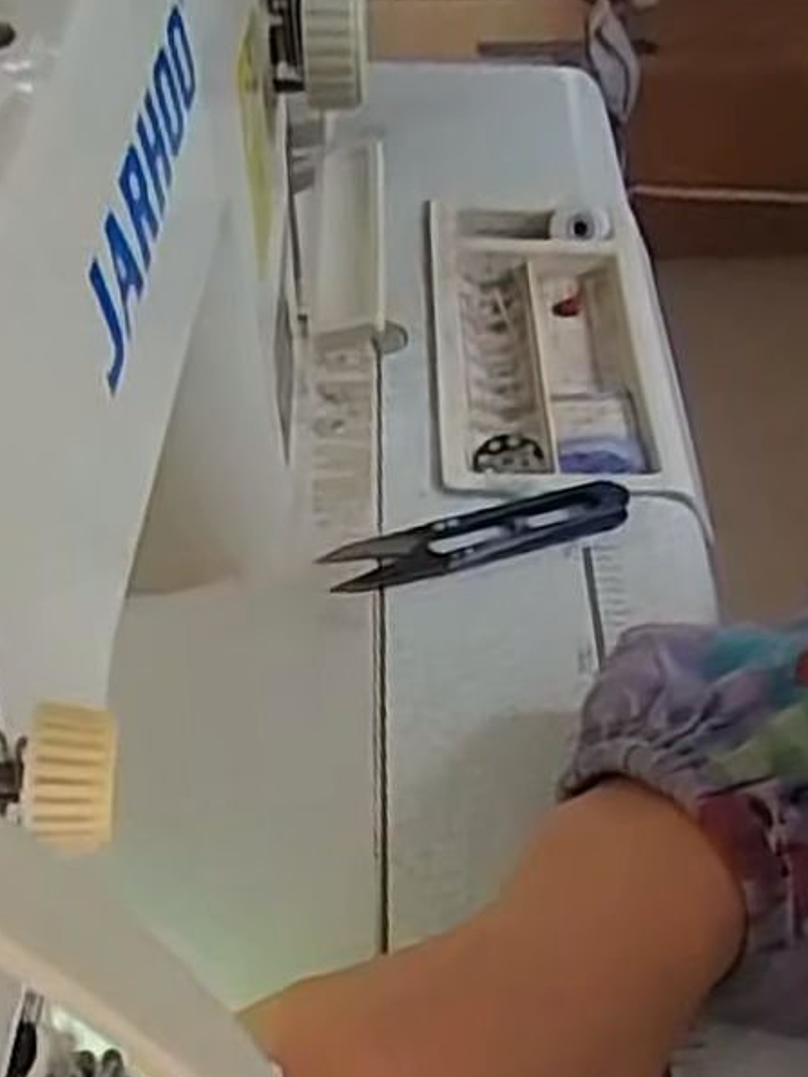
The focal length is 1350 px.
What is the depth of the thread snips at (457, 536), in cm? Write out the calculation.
Edges: (324, 566), (626, 487)
Actual size ≈ 10.5 cm
Size in the image = √((626 − 324)² + (566 − 487)²) = 312 px
Depth = focal length × actual size ÷ size in the image = 1350 × 10.5 ÷ 312 = 45.4 cm
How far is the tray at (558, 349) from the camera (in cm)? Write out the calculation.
Edges: (543, 213), (543, 485)
Actual size ≈ 10.7 cm
Size in the image = 485 − 213 = 272 px
Depth = focal length × actual size ÷ size in the image = 1350 × 10.7 ÷ 272 = 53.1 cm
